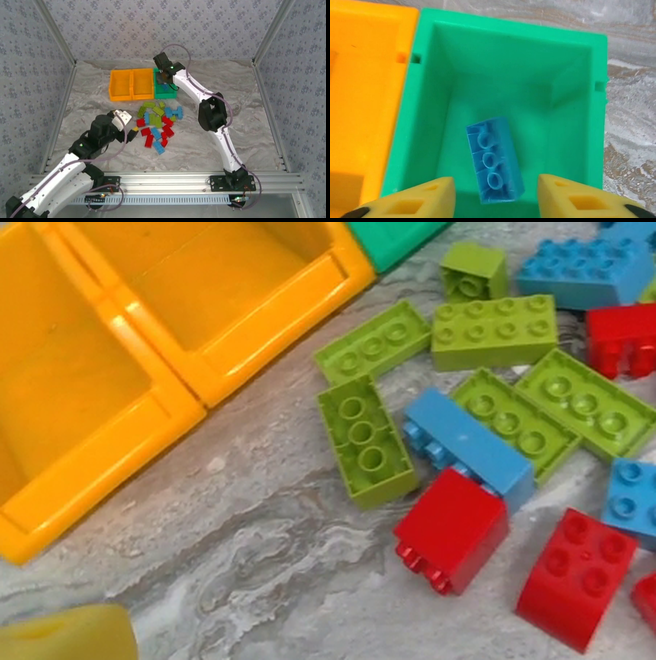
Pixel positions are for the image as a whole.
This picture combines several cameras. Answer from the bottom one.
Left or right: where is the lone red brick at x=452, y=530 relative to the jaws? Answer in a sentence.
Answer: In the photo, the lone red brick at x=452, y=530 is found to the right of the gripper.
Report the distance the lone red brick at x=452, y=530 lies ahead of the fingertips along the gripper's heading. Answer in a sentence.
Answer: The along-axis distance from the fingertips to the lone red brick at x=452, y=530 works out to 0.124 m.
